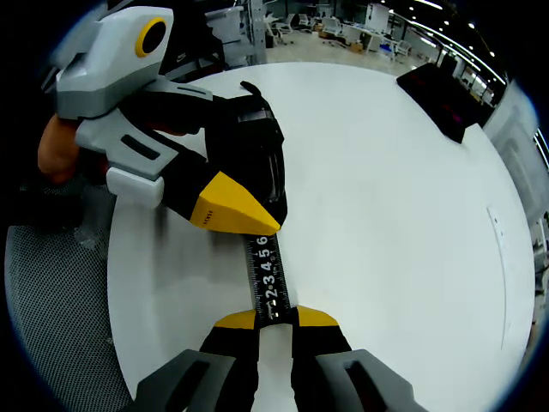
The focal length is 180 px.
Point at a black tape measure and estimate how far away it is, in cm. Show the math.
Position in the image: (268, 282)
Edge pixels: (250, 282), (284, 277)
Size in pixels = √((284 - 250)² + (282 - 277)²) = 34 px
Actual size ≈ 2.2 cm
Distance from the camera = focal length · actual size / size in pixels = 180 · 2.2 / 34 = 11.6 cm
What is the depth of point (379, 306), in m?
0.119
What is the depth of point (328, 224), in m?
0.150
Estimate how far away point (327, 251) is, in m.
0.141
